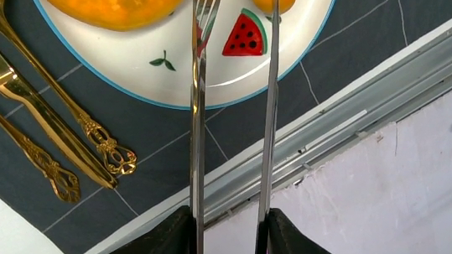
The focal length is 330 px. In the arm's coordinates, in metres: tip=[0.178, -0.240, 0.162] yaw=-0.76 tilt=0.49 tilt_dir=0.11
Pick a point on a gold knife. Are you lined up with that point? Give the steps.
Gold knife: pixel (2, 77)
Going straight down, the gripper lands at: (179, 114)
Error right in the image ≈ -0.114 m
Error up in the image ≈ 0.039 m
Image right, in the arm's axes = (cos(yaw), sin(yaw)) = (cos(-0.76), sin(-0.76)) = (0.725, -0.689)
Image up, in the arm's axes = (-sin(yaw), cos(yaw)) = (0.689, 0.725)
Move = error right × image right + error up × image up = -0.114 × (0.725, -0.689) + 0.039 × (0.689, 0.725) = (-0.056, 0.107) m
Goal = tip + move = (0.178, -0.240) + (-0.056, 0.107) = (0.122, -0.133) m
Length of the move = √((-0.056)² + 0.107²) = 0.121 m
Lined up (within 0.02 m)? 0.121 ≥ 0.02, so no
